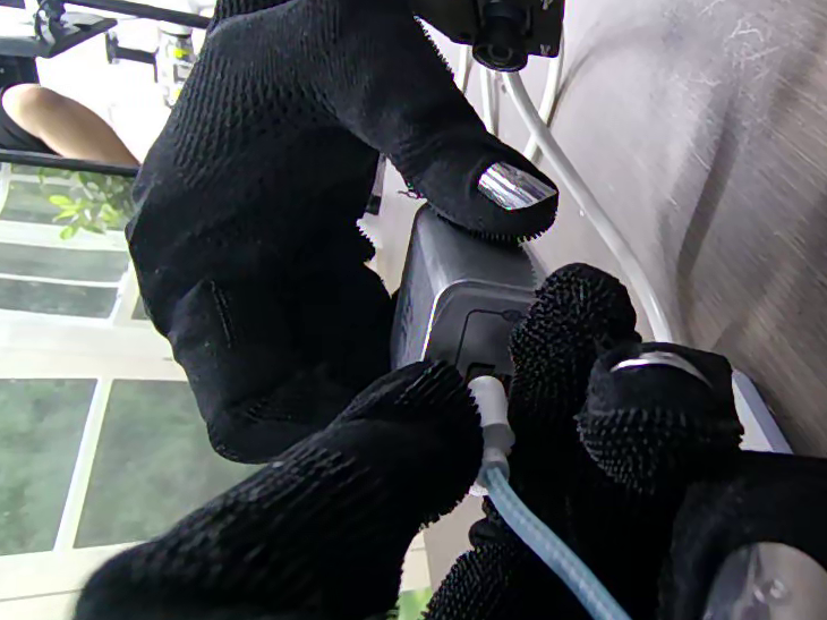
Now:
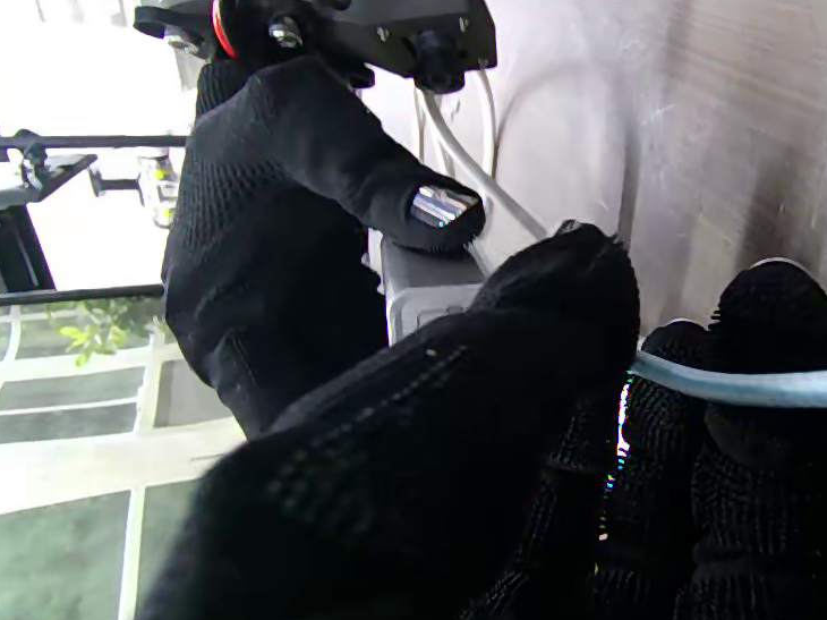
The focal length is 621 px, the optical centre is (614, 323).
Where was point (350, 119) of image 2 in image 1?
[426, 65]
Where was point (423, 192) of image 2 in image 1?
[496, 168]
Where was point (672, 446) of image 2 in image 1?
moved
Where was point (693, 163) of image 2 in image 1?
[801, 186]
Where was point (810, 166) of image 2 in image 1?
out of view
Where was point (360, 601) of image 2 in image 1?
on the gripper
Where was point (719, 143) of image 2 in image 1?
out of view
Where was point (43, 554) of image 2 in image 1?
out of view
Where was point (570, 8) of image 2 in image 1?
out of view
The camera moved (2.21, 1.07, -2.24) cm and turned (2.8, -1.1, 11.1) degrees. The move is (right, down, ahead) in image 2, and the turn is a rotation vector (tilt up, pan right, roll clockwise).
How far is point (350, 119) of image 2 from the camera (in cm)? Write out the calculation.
Match in image 1: (426, 65)
Lens distortion: small
With the camera's turn undone = (426, 65) rotated by (-2.8, 1.1, -11.1) degrees = (400, 140)
Shift in x = 400 - 350 = 50 px
Pixels from centre = 400 - 614 = -214 px
Depth = (focal length * move right - pixels from centre * move ahead) / shift = (621 * 2.21 - (-214) * (-2.24)) / 50 = (1372.41 - 479.36) / 50 = 893.05 / 50 = 17.9 cm
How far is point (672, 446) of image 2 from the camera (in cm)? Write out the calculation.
Match in image 1: it moved, so can't triangulate
Depth ≈ 10.8 cm
